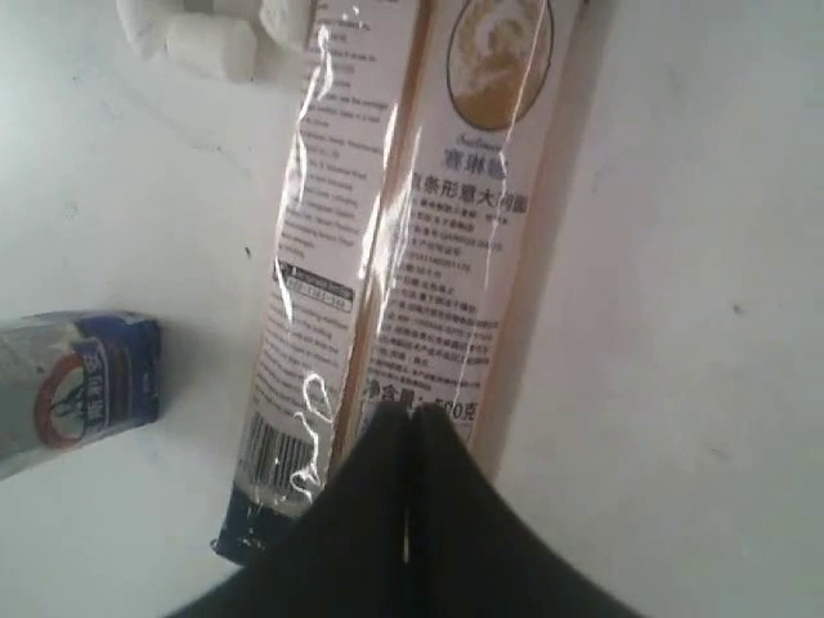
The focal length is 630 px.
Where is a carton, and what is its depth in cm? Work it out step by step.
Position in the image: (77, 388)
Endpoints: (81, 312), (81, 446)
Size in pixels = 446 − 312 = 134 px
Real size ≈ 5.3 cm
Distance from the camera = focal length × real size / size in pixels = 630 × 5.3 / 134 = 24.9 cm
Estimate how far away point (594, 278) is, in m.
0.212
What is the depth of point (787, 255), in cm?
19.1
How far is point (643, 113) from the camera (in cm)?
20.2
